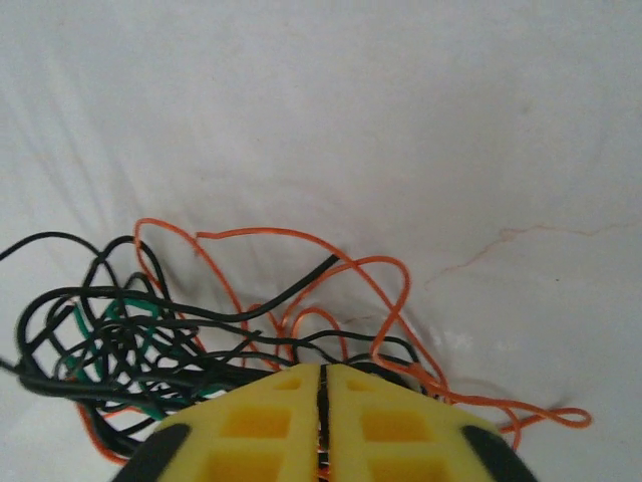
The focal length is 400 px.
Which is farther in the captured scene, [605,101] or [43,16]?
[43,16]

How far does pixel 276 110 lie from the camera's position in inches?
4.94

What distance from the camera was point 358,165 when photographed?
0.402 ft

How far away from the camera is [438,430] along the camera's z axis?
0.207 ft

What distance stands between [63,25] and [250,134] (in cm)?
8.1

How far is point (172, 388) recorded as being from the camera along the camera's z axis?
139mm

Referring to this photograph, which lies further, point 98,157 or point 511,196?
point 98,157

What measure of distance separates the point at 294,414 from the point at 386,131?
0.083m

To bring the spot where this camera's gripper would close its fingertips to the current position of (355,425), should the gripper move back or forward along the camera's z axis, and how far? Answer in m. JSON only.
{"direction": "back", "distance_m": 0.029}

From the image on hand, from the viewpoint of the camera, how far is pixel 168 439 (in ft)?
0.198

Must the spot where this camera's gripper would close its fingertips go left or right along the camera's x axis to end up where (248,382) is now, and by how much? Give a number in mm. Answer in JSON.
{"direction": "left", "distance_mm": 26}

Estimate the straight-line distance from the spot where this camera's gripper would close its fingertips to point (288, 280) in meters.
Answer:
0.053

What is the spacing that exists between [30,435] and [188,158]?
0.203 meters

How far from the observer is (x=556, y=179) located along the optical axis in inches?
4.22

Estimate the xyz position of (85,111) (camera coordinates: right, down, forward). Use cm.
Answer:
(-8.8, -4.9, 14.8)

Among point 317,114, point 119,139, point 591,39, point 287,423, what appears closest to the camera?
point 287,423

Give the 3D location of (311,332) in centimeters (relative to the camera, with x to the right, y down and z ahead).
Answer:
(-0.3, 3.4, 14.6)

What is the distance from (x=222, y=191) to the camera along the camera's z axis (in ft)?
0.459

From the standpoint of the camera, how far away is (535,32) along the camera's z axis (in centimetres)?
9.9

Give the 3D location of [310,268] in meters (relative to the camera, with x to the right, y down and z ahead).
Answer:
(-0.003, 0.010, 0.138)

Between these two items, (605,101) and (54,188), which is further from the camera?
(54,188)

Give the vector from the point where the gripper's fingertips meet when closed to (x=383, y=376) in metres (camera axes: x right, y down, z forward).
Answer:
(0.021, 0.013, 0.042)

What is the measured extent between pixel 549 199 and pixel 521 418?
0.073m

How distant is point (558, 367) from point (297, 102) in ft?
0.379

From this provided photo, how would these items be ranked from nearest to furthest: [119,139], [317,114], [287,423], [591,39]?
[287,423], [591,39], [317,114], [119,139]

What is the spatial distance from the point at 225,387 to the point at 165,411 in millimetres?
23

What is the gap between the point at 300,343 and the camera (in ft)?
0.473
